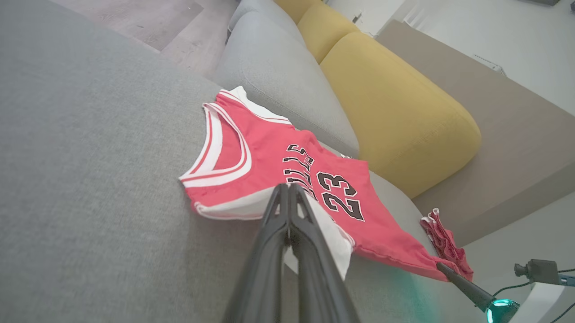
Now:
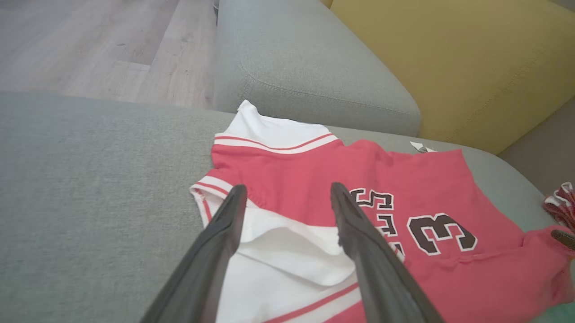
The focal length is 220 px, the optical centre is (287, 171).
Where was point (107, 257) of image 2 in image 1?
[155, 110]
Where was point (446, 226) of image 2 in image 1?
[339, 181]
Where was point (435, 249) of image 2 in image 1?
[328, 188]
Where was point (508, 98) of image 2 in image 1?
[416, 153]
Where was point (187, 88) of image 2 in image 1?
hidden
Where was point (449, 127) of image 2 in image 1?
[377, 165]
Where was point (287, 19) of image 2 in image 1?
[283, 56]
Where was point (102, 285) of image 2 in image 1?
[151, 118]
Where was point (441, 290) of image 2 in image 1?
[323, 200]
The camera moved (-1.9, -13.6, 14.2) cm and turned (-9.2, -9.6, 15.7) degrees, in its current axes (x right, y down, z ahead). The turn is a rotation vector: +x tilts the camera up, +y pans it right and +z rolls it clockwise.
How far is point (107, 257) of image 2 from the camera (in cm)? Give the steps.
Same point in image 1: (155, 110)
Lens distortion: too large to triangulate
Estimated depth ≈ 14.0 cm
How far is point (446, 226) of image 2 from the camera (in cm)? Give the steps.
Same point in image 1: (339, 181)
Lens distortion: small
Corrected for the turn = (339, 181) rotated by (9.2, 9.6, -15.7) degrees = (376, 125)
Disparity in y = 125 − 226 = -101 px
Pixels from centre = 125 − 171 = -46 px
Depth = (focal length × move down − pixels from centre × move ahead) ÷ disparity = (220 × (-13.6) − (-46) × 14.2) ÷ (-101) = (-2992 − (-653.2)) ÷ (-101) = -2338.8 ÷ (-101) = 23.2 cm
